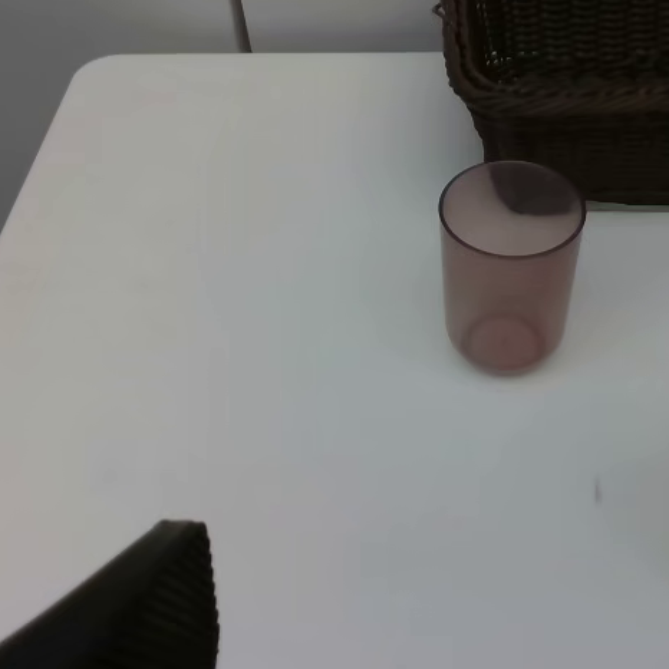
Could you tell me how far to the left or right the translucent pinkish cup is from the fingers? Reply in plain English.
Answer: Roughly 2.5 cm right for the translucent pinkish cup.
Is the translucent pinkish cup still farther away than 10 cm along the line the tool tip is pointing? Answer yes or no.
Answer: Yes
